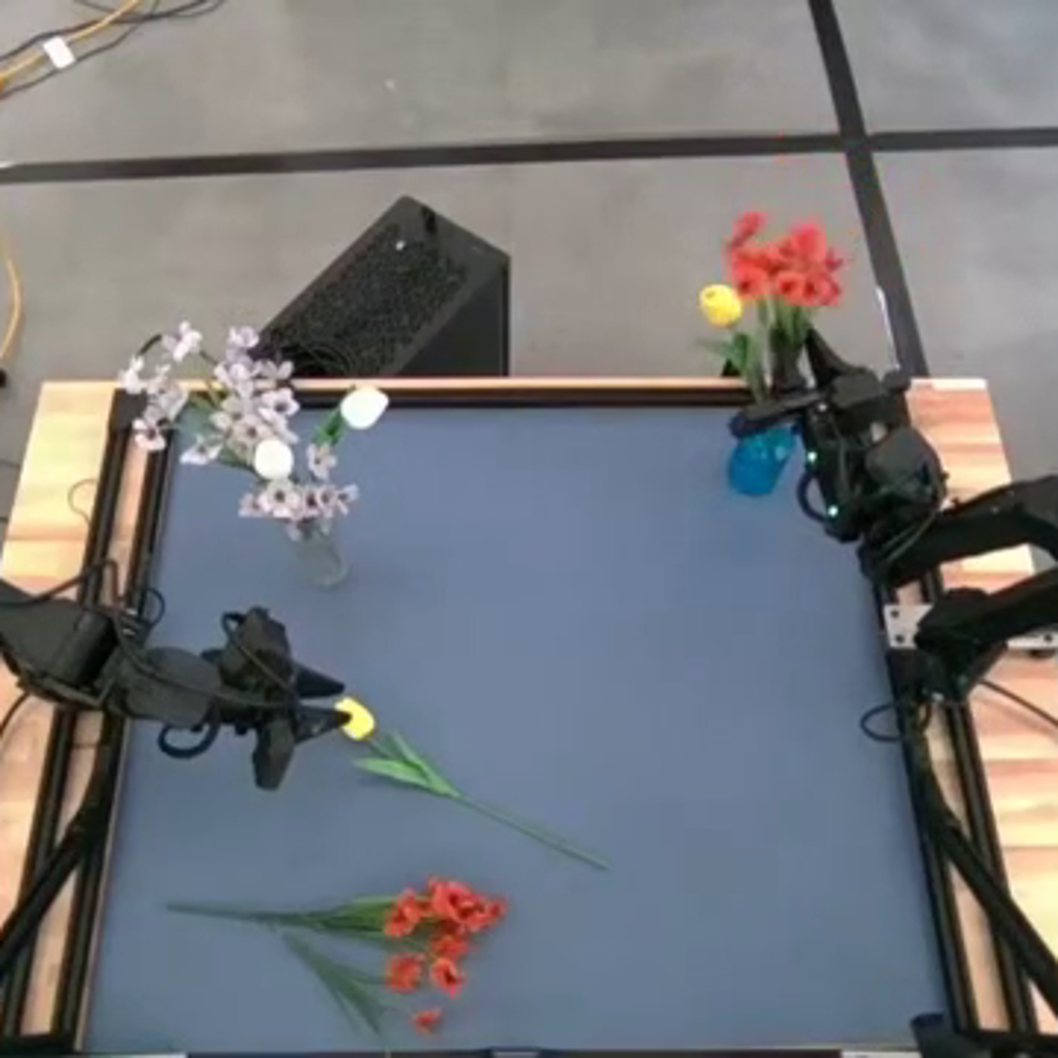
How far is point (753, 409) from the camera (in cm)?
90.4
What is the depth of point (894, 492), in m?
0.831
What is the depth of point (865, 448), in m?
0.909
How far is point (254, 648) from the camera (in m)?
0.816
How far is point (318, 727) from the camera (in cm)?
87.8
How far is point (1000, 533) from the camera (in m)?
0.772
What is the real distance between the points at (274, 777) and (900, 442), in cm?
62.4
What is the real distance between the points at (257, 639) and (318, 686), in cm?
11.9
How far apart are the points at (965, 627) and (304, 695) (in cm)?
63.7
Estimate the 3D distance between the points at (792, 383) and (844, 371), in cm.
5.9
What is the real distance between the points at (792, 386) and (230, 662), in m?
0.591
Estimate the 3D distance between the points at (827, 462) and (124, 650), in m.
0.668
